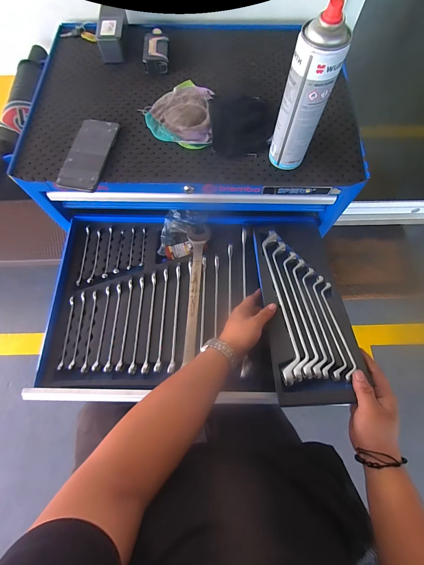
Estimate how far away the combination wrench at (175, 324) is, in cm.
55.6
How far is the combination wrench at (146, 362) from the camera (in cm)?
55.9
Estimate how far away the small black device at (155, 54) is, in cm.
58.0
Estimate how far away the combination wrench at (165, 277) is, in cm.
55.5
